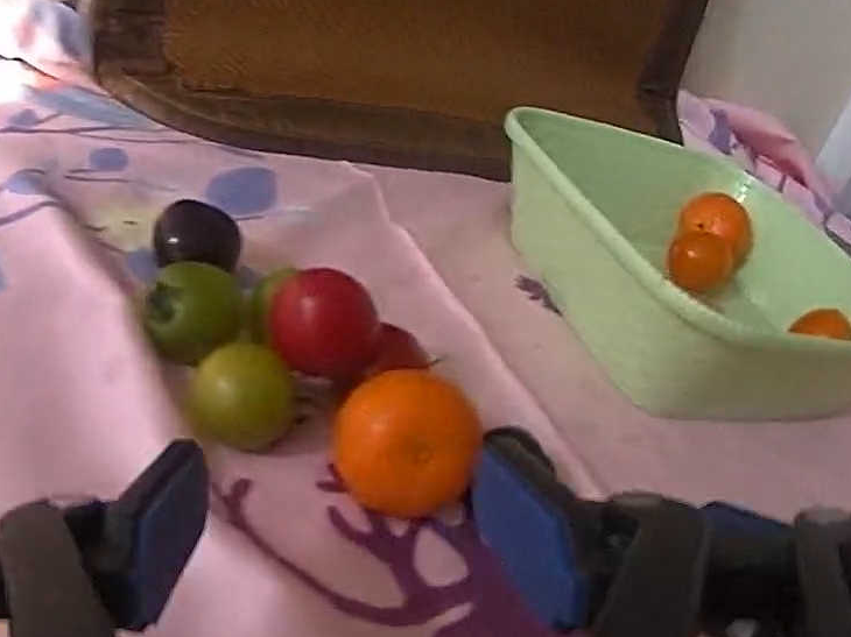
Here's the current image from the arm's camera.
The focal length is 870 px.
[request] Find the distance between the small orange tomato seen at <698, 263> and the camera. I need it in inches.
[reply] 15.7 in, roughly.
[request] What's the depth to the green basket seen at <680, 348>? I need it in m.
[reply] I'd estimate 0.282 m.
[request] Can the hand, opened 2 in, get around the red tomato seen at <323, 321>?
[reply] Yes
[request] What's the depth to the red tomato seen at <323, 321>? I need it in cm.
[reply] 22.5 cm, roughly.
